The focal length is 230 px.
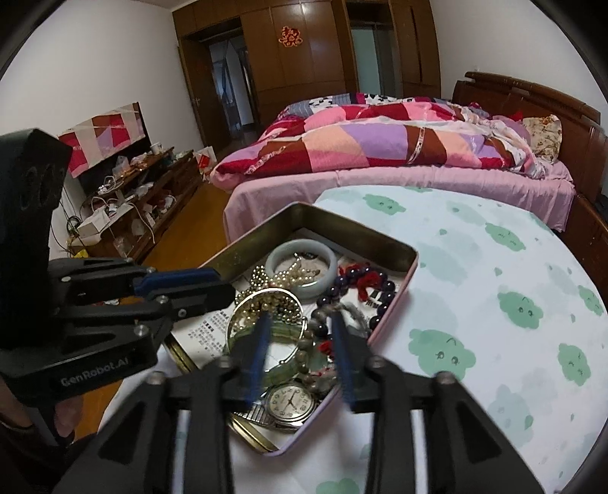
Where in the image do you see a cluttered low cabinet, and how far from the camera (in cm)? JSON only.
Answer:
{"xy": [129, 205], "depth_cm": 119.0}

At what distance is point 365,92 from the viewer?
2.947m

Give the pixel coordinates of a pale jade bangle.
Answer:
(274, 258)

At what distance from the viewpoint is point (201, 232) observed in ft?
5.063

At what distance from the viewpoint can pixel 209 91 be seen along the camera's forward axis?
276.1 centimetres

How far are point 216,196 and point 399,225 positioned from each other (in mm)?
1941

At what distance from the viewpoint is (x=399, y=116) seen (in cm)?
88.4

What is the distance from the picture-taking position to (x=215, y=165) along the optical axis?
8.749 feet

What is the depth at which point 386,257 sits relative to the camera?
0.217 m

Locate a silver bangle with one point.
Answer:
(266, 290)

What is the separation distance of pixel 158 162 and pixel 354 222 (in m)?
2.021

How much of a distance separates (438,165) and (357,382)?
945 millimetres

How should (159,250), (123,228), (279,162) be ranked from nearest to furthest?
(279,162)
(123,228)
(159,250)

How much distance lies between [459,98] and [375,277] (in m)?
2.838

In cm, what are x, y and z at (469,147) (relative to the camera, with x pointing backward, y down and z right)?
(-72.0, -49.0, 75.2)

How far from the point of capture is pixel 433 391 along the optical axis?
6.2 centimetres

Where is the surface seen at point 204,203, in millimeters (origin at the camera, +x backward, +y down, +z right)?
(-1877, -483, -803)

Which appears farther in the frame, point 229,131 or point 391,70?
point 229,131

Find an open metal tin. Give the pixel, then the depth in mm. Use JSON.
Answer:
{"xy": [409, 253], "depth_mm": 194}

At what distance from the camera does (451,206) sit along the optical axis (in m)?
0.285

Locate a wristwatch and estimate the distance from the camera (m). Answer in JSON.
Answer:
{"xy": [291, 405], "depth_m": 0.135}
